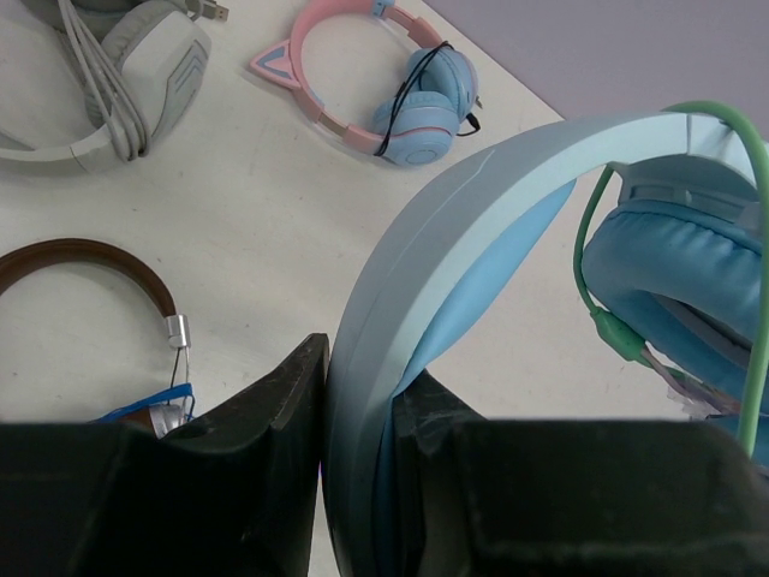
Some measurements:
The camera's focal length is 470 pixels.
Grasp planning: width of the padded earcup at (x=657, y=255)? I need it in m. No need to be exact.
Answer: 0.06 m.
Find the distance between the blue earcup at (x=425, y=126) and the camera. I need it in m. No need to be exact.
Answer: 0.46 m.
